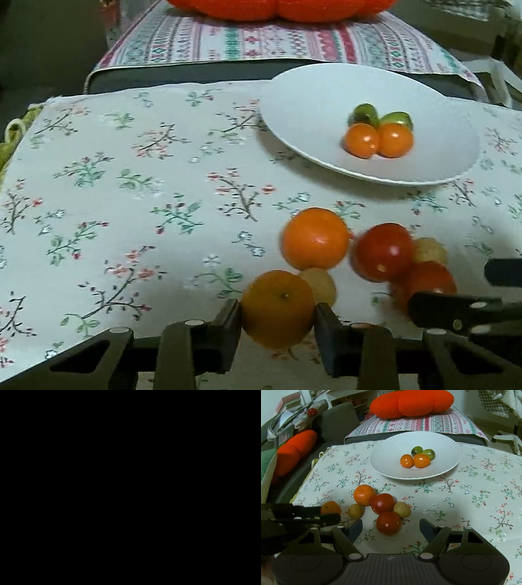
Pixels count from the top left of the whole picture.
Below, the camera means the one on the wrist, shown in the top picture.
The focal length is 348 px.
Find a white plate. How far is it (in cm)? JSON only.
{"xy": [311, 108], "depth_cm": 33.3}
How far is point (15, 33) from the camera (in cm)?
31.1
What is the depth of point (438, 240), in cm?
24.9
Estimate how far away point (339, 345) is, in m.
0.103
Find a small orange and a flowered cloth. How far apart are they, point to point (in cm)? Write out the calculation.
Small orange: at (277, 308), depth ≈ 14.3 cm
Flowered cloth: at (110, 191), depth ≈ 26.8 cm
Offset across the image ≈ 15.5 cm
Depth offset = 26.8 - 14.3 = 12.5 cm
Distance = √(offset across the image² + depth offset²) = √(15.5² + 12.5²) = 19.9 cm
